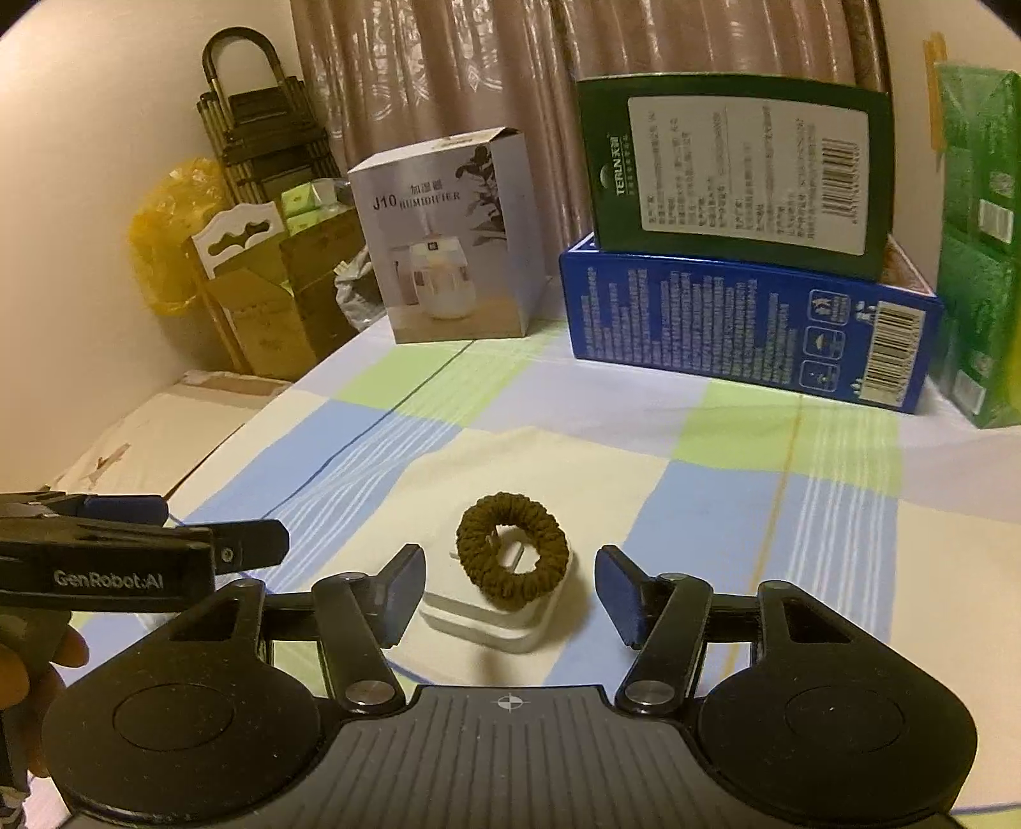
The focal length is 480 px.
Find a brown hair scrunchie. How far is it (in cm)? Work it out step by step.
Location: (474, 553)
Edges: (480, 498), (542, 596)
Span in pixels = sqrt((542 - 480)^2 + (596 - 498)^2) = 116 px
True span: about 4.7 cm
Distance from the camera = focal length * true span / span in pixels = 480 * 4.7 / 116 = 19.4 cm
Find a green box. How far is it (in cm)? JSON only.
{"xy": [741, 169], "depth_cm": 22.9}
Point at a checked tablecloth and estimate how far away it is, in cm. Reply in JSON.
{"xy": [734, 511], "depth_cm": 23.0}
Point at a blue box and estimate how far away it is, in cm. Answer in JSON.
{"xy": [747, 329], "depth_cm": 28.9}
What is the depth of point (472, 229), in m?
0.366
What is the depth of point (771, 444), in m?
0.261
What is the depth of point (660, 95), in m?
0.221
